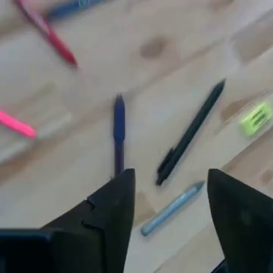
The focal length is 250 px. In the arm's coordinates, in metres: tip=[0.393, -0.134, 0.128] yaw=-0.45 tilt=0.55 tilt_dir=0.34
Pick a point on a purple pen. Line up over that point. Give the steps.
Purple pen: at (119, 136)
Spot straight below the gripper: (106, 162)
Gap right in the picture ≈ 0.013 m
Gap up in the picture ≈ 0.025 m
Picture right, in the arm's axes = (cos(yaw), sin(yaw)) = (cos(-0.45), sin(-0.45)) = (0.900, -0.435)
Picture up, in the arm's axes = (-sin(yaw), cos(yaw)) = (0.435, 0.900)
Move = gap right × picture right + gap up × picture up = 0.013 × (0.900, -0.435) + 0.025 × (0.435, 0.900) = (0.023, 0.017) m
Goal = tip + move = (0.393, -0.134) + (0.023, 0.017) = (0.416, -0.117) m
Length of the move = √(0.023² + 0.017²) = 0.029 m
Already lined up (within 0.02 m)? 0.029 ≥ 0.02, so no
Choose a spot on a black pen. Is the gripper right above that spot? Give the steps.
Black pen: at (190, 133)
Spot straight below the gripper: (106, 162)
Gap right in the picture ≈ 0.092 m
Gap up in the picture ≈ 0.030 m
Picture right, in the arm's axes = (cos(yaw), sin(yaw)) = (cos(-0.45), sin(-0.45)) = (0.900, -0.435)
Picture up, in the arm's axes = (-sin(yaw), cos(yaw)) = (0.435, 0.900)
Move = gap right × picture right + gap up × picture up = 0.092 × (0.900, -0.435) + 0.030 × (0.435, 0.900) = (0.096, -0.013) m
Goal = tip + move = (0.393, -0.134) + (0.096, -0.013) = (0.489, -0.147) m
Length of the move = √(0.096² + (-0.013)²) = 0.097 m
Lined up (within 0.02 m)? 0.097 ≥ 0.02, so no
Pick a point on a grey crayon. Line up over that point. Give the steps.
Grey crayon: at (170, 210)
Spot straight below the gripper: (106, 162)
Gap right in the picture ≈ 0.069 m
Gap up in the picture ≈ -0.053 m
Picture right, in the arm's axes = (cos(yaw), sin(yaw)) = (cos(-0.45), sin(-0.45)) = (0.900, -0.435)
Picture up, in the arm's axes = (-sin(yaw), cos(yaw)) = (0.435, 0.900)
Move = gap right × picture right + gap up × picture up = 0.069 × (0.900, -0.435) + (-0.053) × (0.435, 0.900) = (0.039, -0.078) m
Goal = tip + move = (0.393, -0.134) + (0.039, -0.078) = (0.432, -0.212) m
Length of the move = √(0.039² + (-0.078)²) = 0.087 m
Already lined up (within 0.02 m)? 0.087 ≥ 0.02, so no
